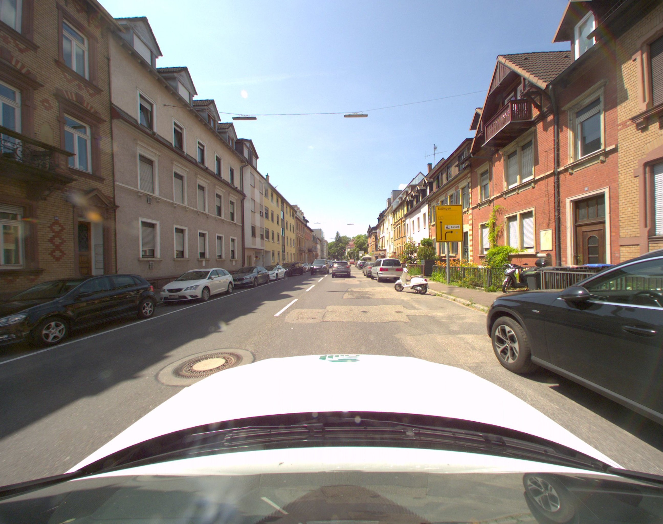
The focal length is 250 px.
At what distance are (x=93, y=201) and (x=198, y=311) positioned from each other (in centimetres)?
656

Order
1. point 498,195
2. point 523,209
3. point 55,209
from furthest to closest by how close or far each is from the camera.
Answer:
point 498,195 → point 523,209 → point 55,209

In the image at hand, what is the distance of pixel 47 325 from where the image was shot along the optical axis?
5.11m

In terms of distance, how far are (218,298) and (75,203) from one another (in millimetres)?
6229

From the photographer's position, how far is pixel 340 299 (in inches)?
393

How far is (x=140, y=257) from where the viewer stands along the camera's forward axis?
1219 centimetres

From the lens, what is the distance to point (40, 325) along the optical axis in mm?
5036

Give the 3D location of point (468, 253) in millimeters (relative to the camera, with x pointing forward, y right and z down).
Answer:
(18275, 9743, -491)

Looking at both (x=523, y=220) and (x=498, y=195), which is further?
(x=498, y=195)

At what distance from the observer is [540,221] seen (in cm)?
1087

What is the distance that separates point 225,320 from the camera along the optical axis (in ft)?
22.8

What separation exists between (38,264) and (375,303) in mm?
11352

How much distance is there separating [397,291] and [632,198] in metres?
8.39

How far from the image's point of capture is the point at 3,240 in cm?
753

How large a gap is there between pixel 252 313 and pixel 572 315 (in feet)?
24.5

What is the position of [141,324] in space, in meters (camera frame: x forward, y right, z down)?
(7.15, -5.62, 1.80)

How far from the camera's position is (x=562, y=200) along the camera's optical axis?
997cm

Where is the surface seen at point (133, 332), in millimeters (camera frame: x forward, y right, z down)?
(6087, -4979, 1744)

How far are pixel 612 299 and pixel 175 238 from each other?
17774 millimetres

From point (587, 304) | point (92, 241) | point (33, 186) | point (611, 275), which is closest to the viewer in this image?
point (611, 275)

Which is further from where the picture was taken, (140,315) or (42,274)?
(42,274)

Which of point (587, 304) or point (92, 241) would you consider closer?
point (587, 304)

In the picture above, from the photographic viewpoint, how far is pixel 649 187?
23.5 feet
